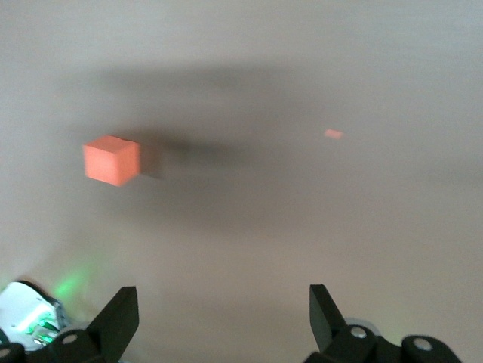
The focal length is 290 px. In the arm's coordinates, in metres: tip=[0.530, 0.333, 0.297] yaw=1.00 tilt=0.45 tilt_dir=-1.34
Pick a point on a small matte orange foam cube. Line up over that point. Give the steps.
Small matte orange foam cube: pixel (111, 156)
Where the gripper would land: (298, 143)
Offset right in the picture ≈ -0.250 m
Offset up in the picture ≈ -0.016 m
Picture right, in the arm's axes = (cos(yaw), sin(yaw)) = (cos(1.00), sin(1.00)) = (0.540, 0.841)
Picture up, in the arm's axes = (-sin(yaw), cos(yaw)) = (-0.841, 0.540)
Move = offset right * picture right + offset up * picture up = -0.250 * (0.540, 0.841) + (-0.016) * (-0.841, 0.540) = (-0.122, -0.219) m
Goal = tip + move = (0.530, 0.333) + (-0.122, -0.219) = (0.408, 0.114) m
Length of the move = sqrt((-0.122)^2 + (-0.219)^2) = 0.251 m
Lined up already (within 0.02 m)? 0.251 >= 0.02, so no
